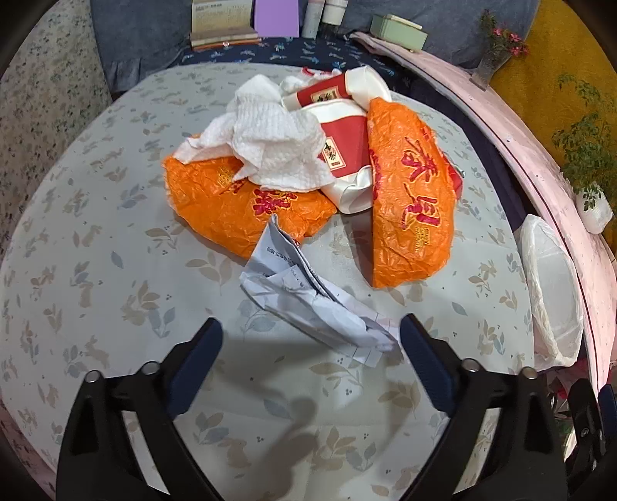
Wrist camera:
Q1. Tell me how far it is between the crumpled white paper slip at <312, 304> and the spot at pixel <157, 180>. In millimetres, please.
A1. 186

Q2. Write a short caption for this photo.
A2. Robot gripper facing a pile of litter on a table

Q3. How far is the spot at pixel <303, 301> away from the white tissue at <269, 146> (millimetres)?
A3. 96

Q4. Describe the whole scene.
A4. A table with a pale leaf-patterned cover holds a pile of orange wrappers, red and white paper cups and crumpled white tissue, with a folded piece of paper in front. Two dark gripper fingers reach in from the bottom of the view. Around the table are a lined bin, some plants and a few items at the back.

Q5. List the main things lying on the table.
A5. Orange wrappers, red and white paper cups, crumpled tissue, folded paper

